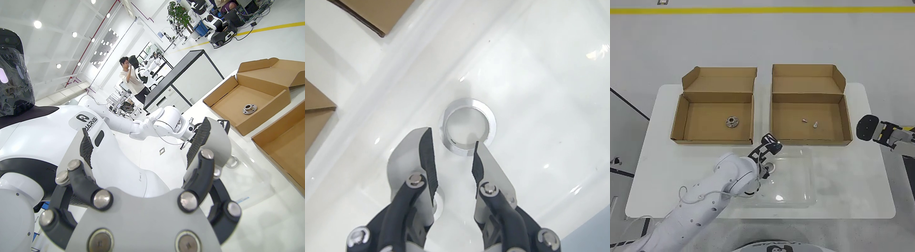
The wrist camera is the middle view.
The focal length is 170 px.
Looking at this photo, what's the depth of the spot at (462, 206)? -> I'd estimate 18 cm.
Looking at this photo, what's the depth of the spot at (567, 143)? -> I'd estimate 17 cm.
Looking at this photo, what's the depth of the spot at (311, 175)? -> I'd estimate 17 cm.
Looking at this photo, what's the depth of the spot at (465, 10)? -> I'd estimate 14 cm.
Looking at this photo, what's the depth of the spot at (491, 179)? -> I'd estimate 9 cm.
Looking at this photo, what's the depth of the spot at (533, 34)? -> I'd estimate 15 cm.
